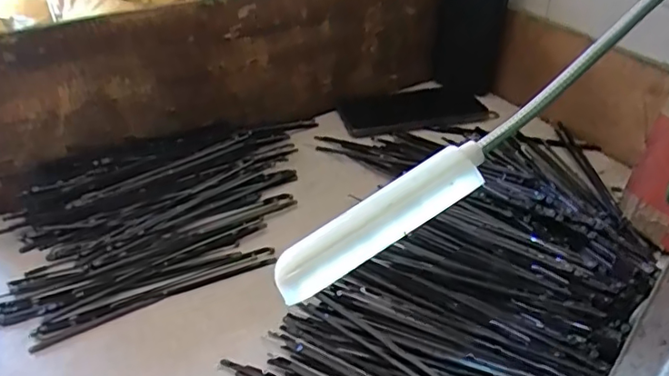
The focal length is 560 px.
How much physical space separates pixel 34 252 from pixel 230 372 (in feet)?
0.703

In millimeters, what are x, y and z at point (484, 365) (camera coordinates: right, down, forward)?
(99, 117, 373)

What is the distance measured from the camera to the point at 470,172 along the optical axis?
20.4 centimetres

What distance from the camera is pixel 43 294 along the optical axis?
1.421ft

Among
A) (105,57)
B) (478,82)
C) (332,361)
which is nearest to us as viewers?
(332,361)

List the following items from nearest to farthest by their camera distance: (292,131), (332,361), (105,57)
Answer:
(332,361) < (105,57) < (292,131)

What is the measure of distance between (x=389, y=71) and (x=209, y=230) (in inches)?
12.60

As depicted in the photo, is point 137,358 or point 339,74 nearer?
point 137,358

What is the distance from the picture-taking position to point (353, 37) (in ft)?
2.111

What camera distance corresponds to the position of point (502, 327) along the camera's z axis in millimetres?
389

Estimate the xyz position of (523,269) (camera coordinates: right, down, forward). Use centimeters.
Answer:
(14.3, 6.2, 42.7)

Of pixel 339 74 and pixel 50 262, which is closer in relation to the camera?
pixel 50 262

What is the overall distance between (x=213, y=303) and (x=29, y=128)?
0.237 meters

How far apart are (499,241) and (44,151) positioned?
16.17 inches

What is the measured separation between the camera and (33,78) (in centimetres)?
49.0

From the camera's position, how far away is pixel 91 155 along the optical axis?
0.529 m

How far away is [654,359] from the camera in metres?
0.159

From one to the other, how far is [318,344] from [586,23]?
0.443 meters

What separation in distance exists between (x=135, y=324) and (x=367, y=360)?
17.5 cm

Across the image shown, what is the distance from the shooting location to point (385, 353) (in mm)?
385

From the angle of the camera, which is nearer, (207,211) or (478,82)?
(207,211)

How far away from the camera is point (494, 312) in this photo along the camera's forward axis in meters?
0.398

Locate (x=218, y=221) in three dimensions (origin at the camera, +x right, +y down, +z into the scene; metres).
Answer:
(-0.103, 0.029, 0.502)
